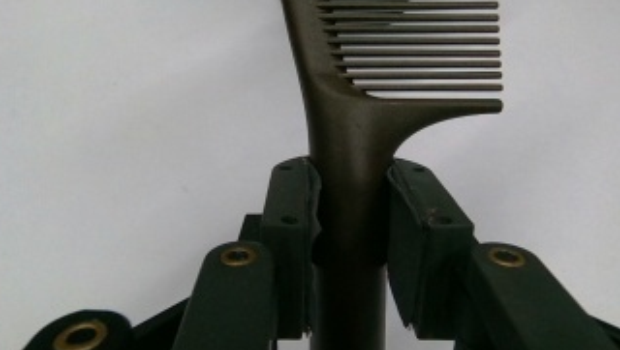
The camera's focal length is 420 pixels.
dist the teeth seen at (413,28) to point (93,161)? Give it in metres.

Measured point to point, the teeth seen at (413,28) and point (93,161) are 0.162 metres apart.

In this picture, how far from the camera is the teeth seen at (413,28)? Give it in metres.

From where the picture was taken, the teeth seen at (413,28) is about 0.102 metres away.

I'd like the distance from the camera to point (111,298). Give it in metres.

The camera's distance to point (111,298) comes out to 0.164 metres.

Using depth, how far is point (53,87) from point (146,4)? Give it in metres.

The distance of point (53,87) from point (146,4) is about 0.077 metres.

